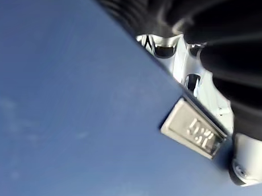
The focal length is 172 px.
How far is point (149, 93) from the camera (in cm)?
7.4
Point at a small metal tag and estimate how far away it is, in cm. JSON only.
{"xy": [195, 130], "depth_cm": 8.7}
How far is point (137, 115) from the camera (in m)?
0.073
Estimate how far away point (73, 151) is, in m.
0.065
